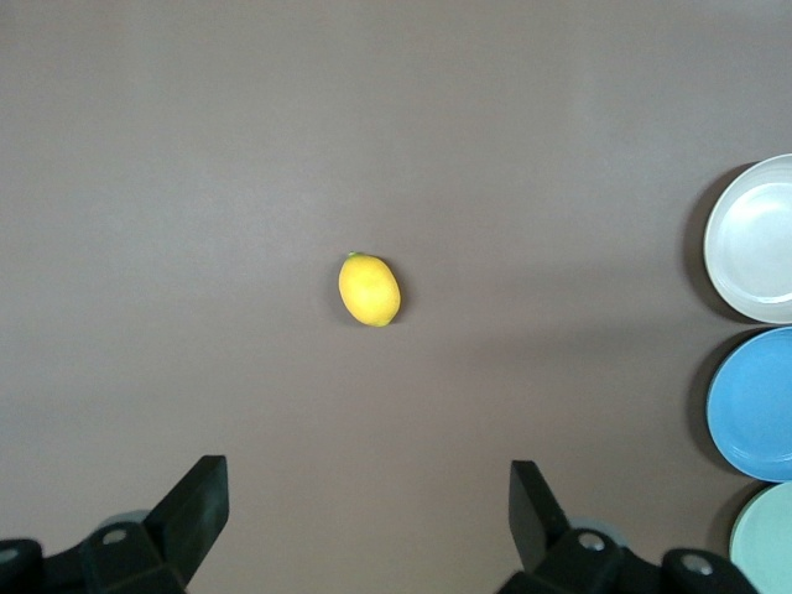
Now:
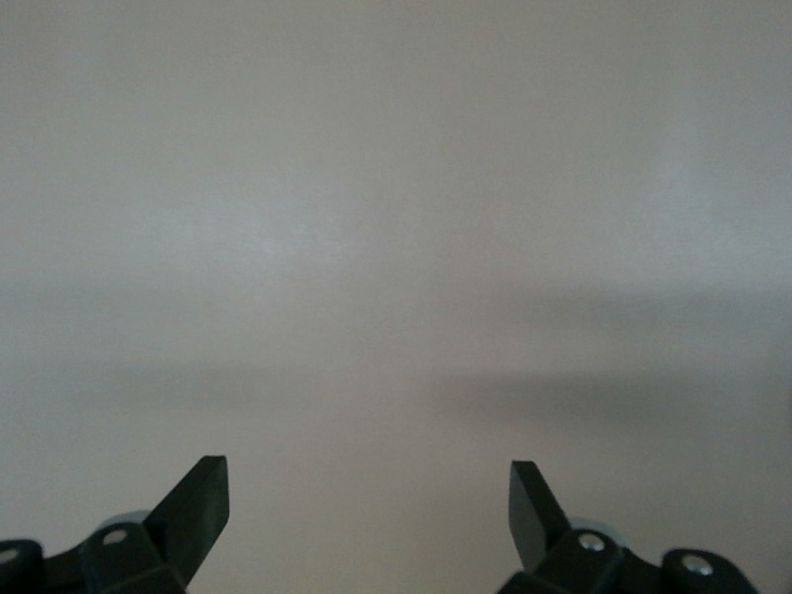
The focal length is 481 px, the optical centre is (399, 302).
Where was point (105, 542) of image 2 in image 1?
on the gripper
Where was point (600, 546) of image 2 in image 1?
on the gripper
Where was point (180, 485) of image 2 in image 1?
on the gripper
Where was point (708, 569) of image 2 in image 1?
on the gripper
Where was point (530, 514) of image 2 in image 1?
on the gripper
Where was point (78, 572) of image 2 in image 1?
on the gripper
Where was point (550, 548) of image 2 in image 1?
on the gripper
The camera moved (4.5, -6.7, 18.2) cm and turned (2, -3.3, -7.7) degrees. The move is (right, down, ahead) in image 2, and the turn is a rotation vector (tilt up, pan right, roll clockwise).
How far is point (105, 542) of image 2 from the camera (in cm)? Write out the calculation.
Same point in image 1: it moves with the camera, so can't triangulate
Depth by eye ≈ 10.2 cm
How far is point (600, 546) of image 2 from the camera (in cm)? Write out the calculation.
Same point in image 1: it moves with the camera, so can't triangulate
Depth by eye ≈ 10.3 cm
